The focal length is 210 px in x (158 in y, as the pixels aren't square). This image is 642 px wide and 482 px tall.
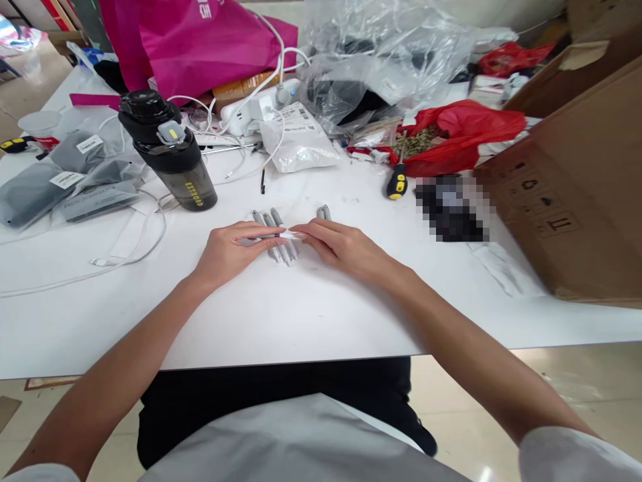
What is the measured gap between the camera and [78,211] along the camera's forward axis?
28.1 cm

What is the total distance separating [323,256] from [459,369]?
240 millimetres

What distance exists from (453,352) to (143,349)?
37.9 cm

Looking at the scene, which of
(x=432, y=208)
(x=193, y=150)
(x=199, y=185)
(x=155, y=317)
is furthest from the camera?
(x=432, y=208)

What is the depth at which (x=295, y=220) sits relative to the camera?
0.406 m

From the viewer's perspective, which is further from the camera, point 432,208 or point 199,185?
point 432,208

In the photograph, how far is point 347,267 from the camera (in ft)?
0.999

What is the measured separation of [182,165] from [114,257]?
0.786 feet

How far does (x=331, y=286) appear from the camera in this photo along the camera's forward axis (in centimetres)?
35.6

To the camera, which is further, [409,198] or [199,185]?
[409,198]

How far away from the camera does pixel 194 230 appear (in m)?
0.345

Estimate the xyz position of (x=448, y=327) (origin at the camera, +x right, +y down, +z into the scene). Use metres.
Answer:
(0.149, 0.142, 0.313)

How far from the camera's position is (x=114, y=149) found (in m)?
0.326

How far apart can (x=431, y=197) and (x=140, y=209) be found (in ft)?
1.909

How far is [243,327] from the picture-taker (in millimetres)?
293

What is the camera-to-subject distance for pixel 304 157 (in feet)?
1.424

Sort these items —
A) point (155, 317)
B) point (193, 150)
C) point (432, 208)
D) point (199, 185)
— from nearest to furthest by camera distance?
1. point (155, 317)
2. point (193, 150)
3. point (199, 185)
4. point (432, 208)

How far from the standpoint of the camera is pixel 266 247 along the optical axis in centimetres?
29.6

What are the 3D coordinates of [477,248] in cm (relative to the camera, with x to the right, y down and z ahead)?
(26.8, 1.8, 47.5)

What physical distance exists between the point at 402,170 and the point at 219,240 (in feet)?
1.414

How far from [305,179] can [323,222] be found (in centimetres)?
21.8

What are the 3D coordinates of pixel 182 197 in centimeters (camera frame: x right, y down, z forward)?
(-24.5, -10.4, 32.7)

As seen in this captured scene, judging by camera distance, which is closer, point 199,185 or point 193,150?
point 193,150
